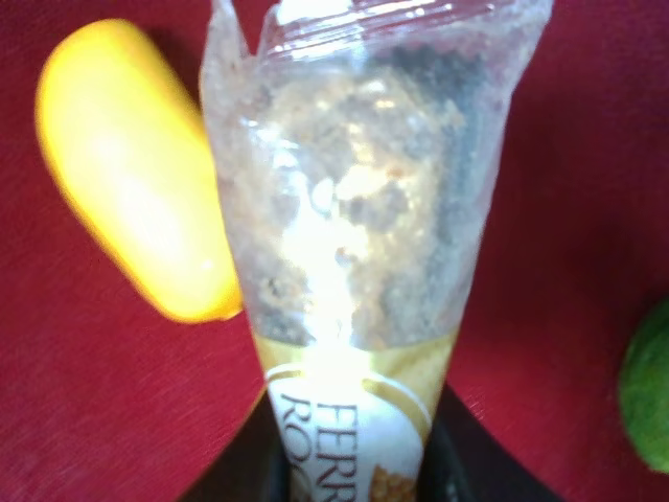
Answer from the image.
[request] What distance is pixel x=40, y=245 from the camera at?
[reply] Roughly 27.3 cm from the viewpoint.
[request] What is the distance between the camera and pixel x=147, y=141?
[reply] Pixel x=147, y=141 sits about 22.5 cm away.
[request] Where along the depth axis is pixel x=259, y=455, counting from the camera?
[reply] Estimated at 8.9 cm.
[request] Farther one, pixel x=241, y=473 or pixel x=633, y=464?
[reply] Pixel x=633, y=464 is deeper.
[request] Distance of pixel x=161, y=419 from the lens?
[reply] It's roughly 28.4 cm from the lens.
[request] What distance separates pixel x=165, y=331 from the camera?
[reply] Somewhere near 28.1 cm.
[request] If I drew a straight line from pixel x=241, y=473 to pixel x=40, y=245, how long would it be?
[reply] 22.2 cm or so.
